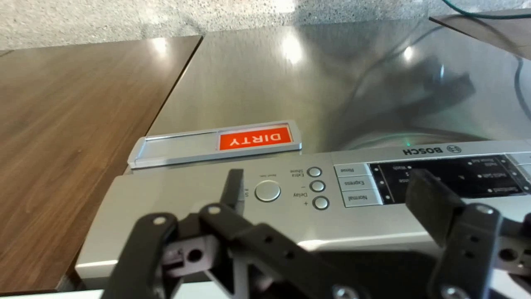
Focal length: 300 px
- How wide should I open the fingers to get around the large round button at <267, 191>?
(1) 2 cm
(2) 1 cm
- 1
- The large round button at <267, 191> — depth?
(1) 25 cm
(2) 177 cm
(3) 48 cm
(4) 92 cm
- 1
- What's the distance to the red DIRTY sign at <255, 138> from the camera position?
(1) 69 cm
(2) 148 cm
(3) 32 cm
- 3
